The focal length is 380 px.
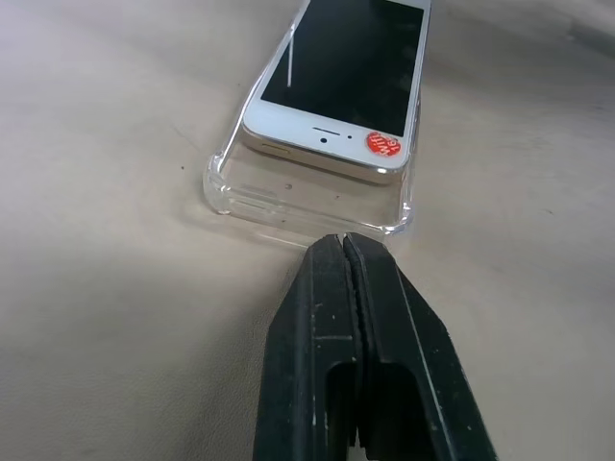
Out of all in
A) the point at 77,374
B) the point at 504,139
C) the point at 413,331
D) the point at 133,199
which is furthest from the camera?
the point at 504,139

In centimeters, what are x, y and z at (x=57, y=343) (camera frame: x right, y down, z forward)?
(-5.6, 2.5, 8.4)

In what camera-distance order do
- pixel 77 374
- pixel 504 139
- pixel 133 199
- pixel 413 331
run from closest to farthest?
pixel 413 331 < pixel 77 374 < pixel 133 199 < pixel 504 139

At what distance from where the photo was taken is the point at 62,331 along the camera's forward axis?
8.6 centimetres

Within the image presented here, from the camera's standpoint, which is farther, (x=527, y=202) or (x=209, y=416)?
(x=527, y=202)

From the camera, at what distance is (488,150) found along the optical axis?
0.137 m

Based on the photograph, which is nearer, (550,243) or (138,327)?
(138,327)

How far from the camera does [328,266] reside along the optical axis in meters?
0.075

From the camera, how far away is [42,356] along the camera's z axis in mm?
83

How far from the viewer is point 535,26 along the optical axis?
8.19 inches

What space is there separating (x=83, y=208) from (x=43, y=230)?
0.036 ft

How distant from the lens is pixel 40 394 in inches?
3.11

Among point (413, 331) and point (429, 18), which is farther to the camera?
point (429, 18)

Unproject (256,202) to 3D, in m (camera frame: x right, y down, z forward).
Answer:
(-0.015, -0.008, 0.109)

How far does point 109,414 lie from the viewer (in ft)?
0.255

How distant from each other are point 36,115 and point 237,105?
0.204 ft

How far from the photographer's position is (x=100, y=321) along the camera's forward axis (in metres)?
0.088

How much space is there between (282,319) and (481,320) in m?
0.062

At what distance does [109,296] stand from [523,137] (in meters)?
0.150

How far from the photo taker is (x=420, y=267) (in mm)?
108

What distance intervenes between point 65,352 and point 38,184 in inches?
2.00

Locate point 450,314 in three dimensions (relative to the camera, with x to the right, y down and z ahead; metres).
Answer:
(0.038, 0.022, 0.101)

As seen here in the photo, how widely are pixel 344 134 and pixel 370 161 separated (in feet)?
0.041
